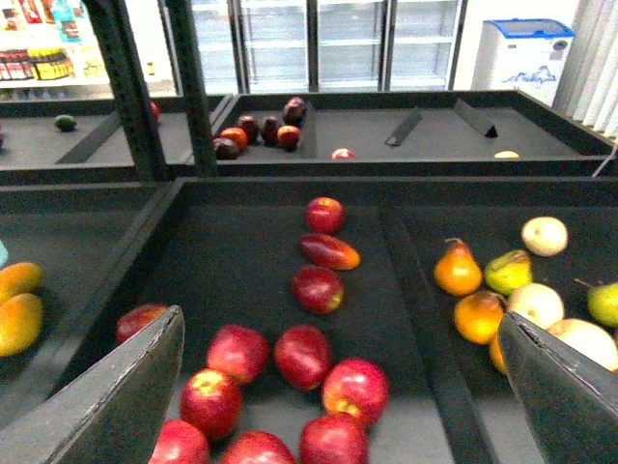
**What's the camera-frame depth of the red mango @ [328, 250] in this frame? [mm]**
I'd estimate 760 mm.

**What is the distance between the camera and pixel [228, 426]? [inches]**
About 18.4 in.

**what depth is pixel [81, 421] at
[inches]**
Depth: 2.5 in.

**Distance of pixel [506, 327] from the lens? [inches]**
Pixel [506, 327] sits about 3.8 in away.

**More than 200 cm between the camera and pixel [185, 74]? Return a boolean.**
false

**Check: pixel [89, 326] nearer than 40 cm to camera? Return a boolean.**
false

